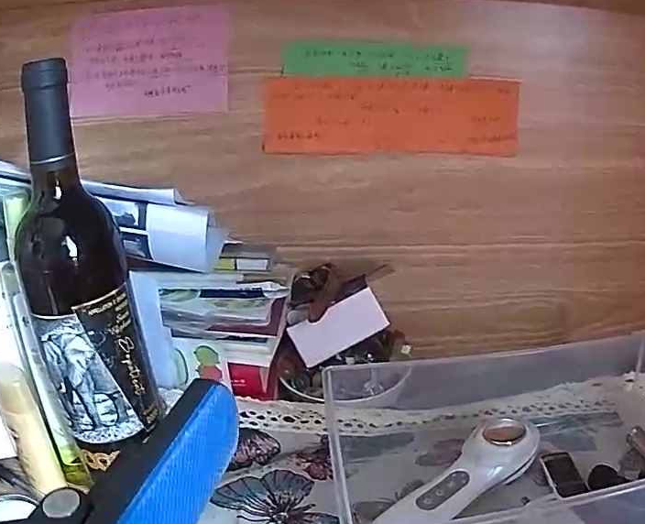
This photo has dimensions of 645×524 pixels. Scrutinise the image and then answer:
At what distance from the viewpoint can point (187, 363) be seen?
0.384m

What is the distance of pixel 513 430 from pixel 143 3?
42.5cm

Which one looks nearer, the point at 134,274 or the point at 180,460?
the point at 180,460

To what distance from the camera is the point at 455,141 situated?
439 millimetres

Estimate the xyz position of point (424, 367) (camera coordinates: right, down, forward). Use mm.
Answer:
(70, 74, 385)

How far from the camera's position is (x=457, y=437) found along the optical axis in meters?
0.409

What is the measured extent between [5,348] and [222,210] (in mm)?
214

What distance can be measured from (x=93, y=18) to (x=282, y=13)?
163 mm

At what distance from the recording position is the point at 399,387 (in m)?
0.397

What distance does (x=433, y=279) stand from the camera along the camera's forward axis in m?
0.483

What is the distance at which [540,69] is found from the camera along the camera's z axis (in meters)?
0.412

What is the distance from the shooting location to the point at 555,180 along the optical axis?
0.445m

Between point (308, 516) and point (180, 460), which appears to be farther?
point (308, 516)

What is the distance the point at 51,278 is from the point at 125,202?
0.075m

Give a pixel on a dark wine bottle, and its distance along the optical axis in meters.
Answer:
[77, 292], 0.291 meters

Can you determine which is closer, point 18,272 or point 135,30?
point 18,272

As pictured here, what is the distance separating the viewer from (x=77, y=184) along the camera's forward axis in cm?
30.1

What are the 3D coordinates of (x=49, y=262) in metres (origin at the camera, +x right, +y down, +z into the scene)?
(-0.153, 0.003, 0.285)
